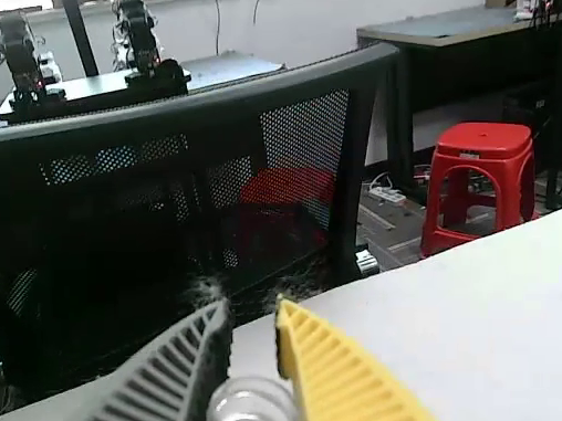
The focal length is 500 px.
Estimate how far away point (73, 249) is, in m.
0.513
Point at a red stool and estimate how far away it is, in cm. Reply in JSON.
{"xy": [486, 174], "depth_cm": 174.1}
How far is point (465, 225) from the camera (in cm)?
193.9
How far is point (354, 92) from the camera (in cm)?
49.1
